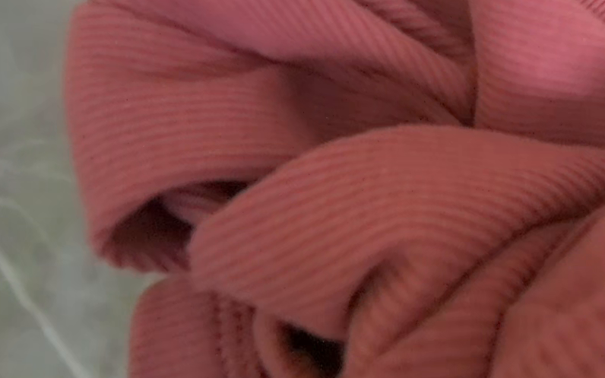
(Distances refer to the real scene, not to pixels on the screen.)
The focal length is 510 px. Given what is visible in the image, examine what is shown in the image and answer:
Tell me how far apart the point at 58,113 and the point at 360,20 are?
63 mm

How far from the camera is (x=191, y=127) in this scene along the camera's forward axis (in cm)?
9.0

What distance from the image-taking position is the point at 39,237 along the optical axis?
0.395 feet

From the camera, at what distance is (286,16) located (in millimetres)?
91

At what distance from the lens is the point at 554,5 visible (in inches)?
3.22

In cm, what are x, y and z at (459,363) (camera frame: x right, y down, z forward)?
(2.0, 2.1, 6.6)

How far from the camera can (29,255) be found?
12.1 centimetres

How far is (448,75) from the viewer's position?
9.4 centimetres

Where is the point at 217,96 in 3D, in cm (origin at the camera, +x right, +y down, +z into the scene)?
(-1.3, -1.5, 9.2)

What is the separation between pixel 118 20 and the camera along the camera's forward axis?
9.5 centimetres

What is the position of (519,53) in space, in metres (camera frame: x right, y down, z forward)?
(0.038, -0.022, 0.085)

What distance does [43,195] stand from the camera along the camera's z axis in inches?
4.74

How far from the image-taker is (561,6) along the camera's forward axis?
82 millimetres
